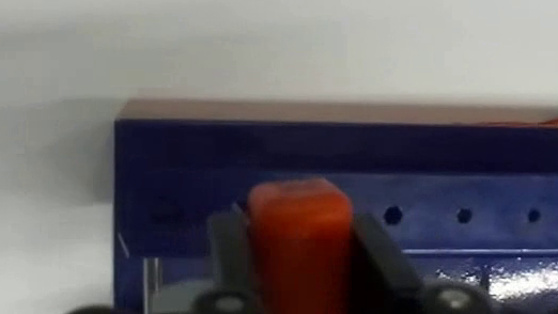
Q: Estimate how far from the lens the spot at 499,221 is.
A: 25.8 centimeters
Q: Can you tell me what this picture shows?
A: A dark gripper holds an orange-red object over a blue piece with a row of holes, set against a pale surface.
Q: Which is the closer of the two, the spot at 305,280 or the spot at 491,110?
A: the spot at 305,280
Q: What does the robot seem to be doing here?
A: Handling an orange-handled object
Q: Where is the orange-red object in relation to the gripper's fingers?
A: The orange-red object is between the gripper's dark fingers.
